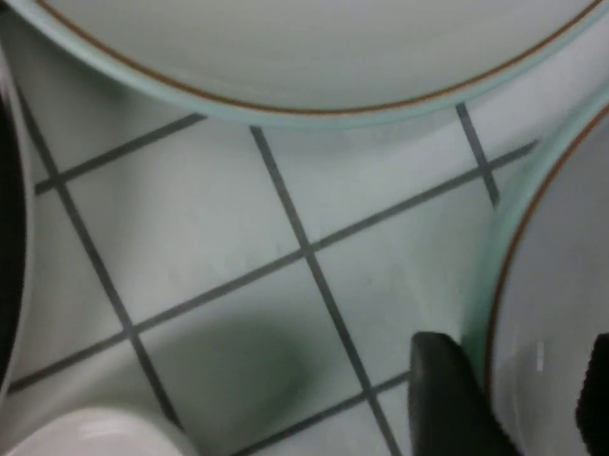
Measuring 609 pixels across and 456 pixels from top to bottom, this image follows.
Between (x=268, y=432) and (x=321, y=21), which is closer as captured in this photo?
(x=321, y=21)

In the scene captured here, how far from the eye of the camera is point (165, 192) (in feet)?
0.44

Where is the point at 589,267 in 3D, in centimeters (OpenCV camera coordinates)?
(6.7, 0.9, 13.6)

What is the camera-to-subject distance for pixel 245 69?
11.6cm

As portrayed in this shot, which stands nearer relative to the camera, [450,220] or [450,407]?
[450,407]

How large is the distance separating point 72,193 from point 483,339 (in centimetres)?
10.2

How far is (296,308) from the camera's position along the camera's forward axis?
139 millimetres

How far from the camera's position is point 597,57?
137 mm

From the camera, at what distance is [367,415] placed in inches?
5.62

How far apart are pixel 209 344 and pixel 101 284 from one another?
0.095ft

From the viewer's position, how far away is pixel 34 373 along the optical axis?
5.29 inches

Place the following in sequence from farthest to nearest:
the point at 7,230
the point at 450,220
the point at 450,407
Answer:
the point at 450,220 → the point at 7,230 → the point at 450,407

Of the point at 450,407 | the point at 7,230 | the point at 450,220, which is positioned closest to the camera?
the point at 450,407

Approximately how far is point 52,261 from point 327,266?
0.06 meters

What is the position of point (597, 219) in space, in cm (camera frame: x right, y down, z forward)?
(6.8, -0.2, 13.4)

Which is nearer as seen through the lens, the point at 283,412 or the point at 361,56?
the point at 361,56

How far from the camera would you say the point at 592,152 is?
0.429 ft

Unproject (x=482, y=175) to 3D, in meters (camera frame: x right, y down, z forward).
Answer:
(0.043, -0.013, 0.138)

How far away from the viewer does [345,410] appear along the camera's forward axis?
0.467 ft

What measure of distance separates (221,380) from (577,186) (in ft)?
0.31

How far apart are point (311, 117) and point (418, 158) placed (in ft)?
0.11

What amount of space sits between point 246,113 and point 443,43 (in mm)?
44

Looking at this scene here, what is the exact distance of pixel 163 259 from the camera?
0.441ft
